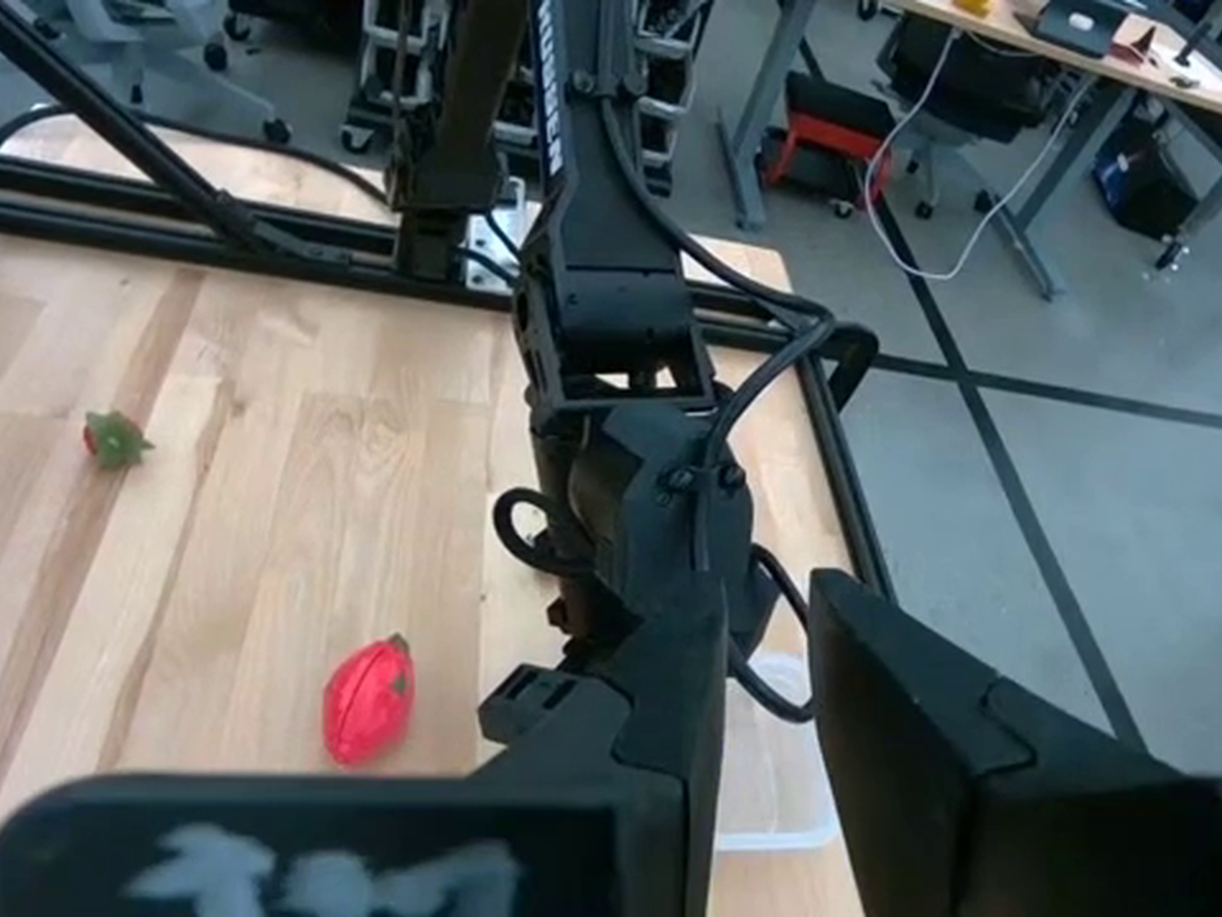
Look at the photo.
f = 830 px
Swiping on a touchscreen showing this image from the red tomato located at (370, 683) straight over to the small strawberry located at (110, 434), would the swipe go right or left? left
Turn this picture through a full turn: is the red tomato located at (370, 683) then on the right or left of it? left
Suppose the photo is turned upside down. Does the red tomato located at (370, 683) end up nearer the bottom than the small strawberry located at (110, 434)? no
